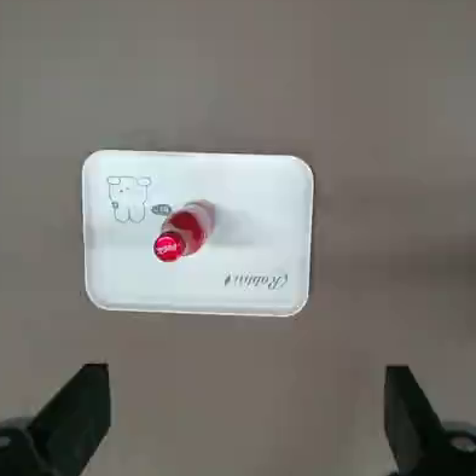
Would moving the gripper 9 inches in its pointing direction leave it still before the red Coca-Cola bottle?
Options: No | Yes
Yes

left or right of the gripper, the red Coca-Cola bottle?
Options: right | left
left

